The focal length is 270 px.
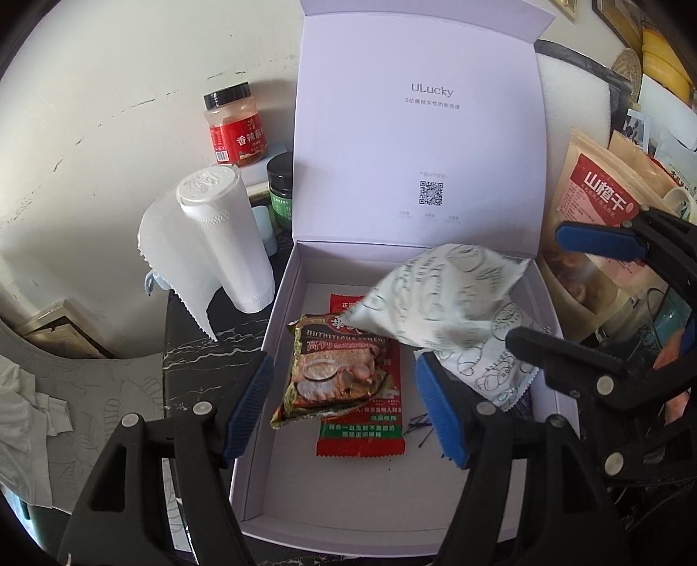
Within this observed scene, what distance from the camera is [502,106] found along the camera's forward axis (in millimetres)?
166

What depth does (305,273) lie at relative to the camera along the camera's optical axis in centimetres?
25.0

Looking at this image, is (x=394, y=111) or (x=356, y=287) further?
(x=356, y=287)

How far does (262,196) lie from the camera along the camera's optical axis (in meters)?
0.34

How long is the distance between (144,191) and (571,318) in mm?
594

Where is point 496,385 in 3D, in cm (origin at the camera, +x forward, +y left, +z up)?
(15.3, -10.4, -7.2)

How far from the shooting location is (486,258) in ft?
0.47

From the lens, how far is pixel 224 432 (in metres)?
0.06

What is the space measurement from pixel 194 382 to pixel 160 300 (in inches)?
16.11

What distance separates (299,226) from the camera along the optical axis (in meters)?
0.22

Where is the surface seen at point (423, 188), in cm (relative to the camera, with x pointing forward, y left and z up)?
(20.1, -6.3, 7.5)

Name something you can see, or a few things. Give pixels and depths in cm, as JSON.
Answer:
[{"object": "box lid", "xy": [418, 131], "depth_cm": 18.6}, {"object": "brown cereal packet", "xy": [336, 370], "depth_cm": 14.3}, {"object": "red snack packet", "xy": [366, 431], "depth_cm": 15.9}, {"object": "green jar", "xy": [279, 192], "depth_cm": 28.2}, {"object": "paper towel roll", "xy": [227, 244], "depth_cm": 18.5}, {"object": "red-labelled spice jar", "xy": [235, 126], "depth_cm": 26.8}]

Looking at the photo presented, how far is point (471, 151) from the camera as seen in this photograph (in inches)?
7.27

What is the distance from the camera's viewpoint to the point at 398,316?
5.95 inches

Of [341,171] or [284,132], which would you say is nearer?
[341,171]

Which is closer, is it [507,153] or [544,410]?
[544,410]

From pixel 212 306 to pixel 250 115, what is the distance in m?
0.23

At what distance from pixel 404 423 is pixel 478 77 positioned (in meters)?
0.29
